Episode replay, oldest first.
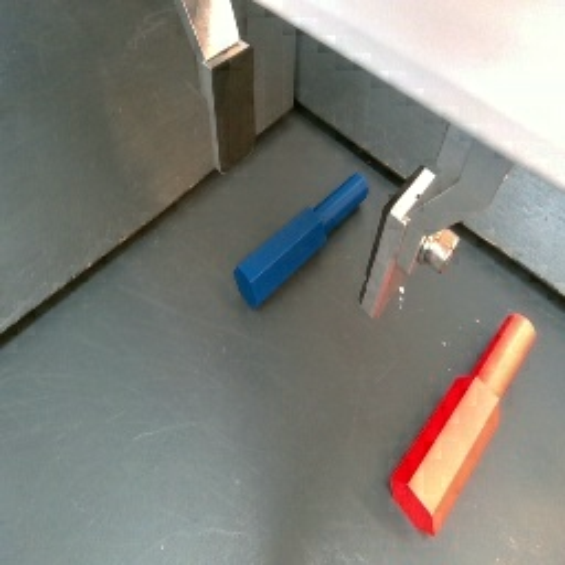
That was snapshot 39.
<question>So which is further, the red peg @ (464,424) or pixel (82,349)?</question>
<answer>Pixel (82,349)</answer>
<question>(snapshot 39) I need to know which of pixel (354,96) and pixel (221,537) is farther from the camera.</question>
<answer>Pixel (354,96)</answer>
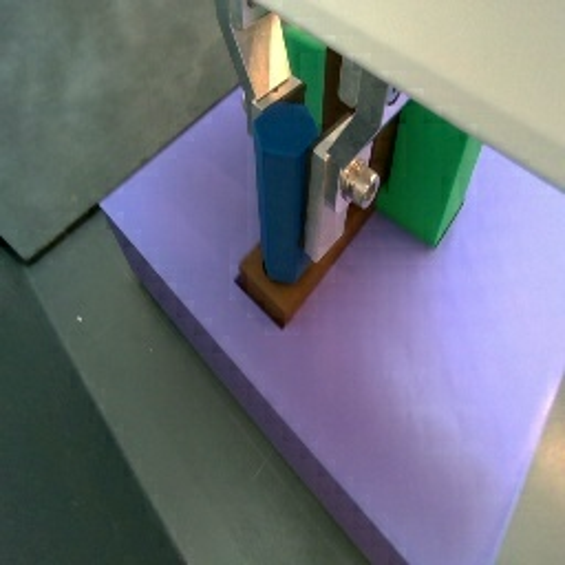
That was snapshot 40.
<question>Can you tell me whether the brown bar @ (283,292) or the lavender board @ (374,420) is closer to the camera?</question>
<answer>The lavender board</answer>
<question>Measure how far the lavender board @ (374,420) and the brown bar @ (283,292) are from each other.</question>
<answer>56 millimetres</answer>
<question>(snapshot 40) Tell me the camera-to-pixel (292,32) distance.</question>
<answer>175 millimetres</answer>
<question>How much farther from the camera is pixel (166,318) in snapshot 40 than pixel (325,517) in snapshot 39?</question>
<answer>82 millimetres</answer>
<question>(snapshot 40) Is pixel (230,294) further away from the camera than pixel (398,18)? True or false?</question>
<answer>True</answer>
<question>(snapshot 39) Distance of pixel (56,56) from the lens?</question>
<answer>190 millimetres</answer>
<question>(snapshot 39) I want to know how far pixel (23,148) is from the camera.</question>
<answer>184 millimetres</answer>
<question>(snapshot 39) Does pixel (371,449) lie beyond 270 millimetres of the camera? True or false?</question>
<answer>False</answer>
